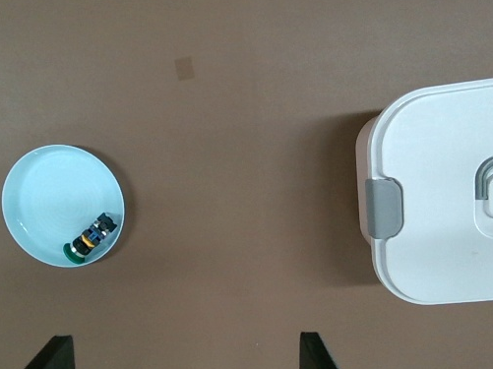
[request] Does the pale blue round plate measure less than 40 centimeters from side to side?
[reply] yes
